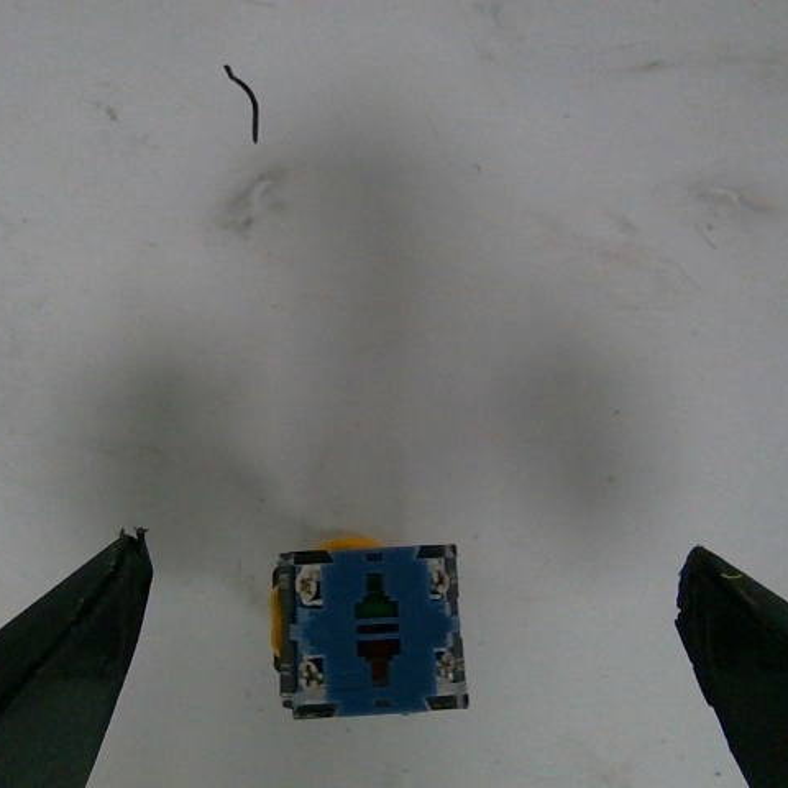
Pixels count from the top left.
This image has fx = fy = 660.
how much sideways and how much vertical for the gripper to target the button at [376, 632]
a) left by 0.003 m; down by 0.027 m b) left by 0.003 m; up by 0.027 m
Answer: a
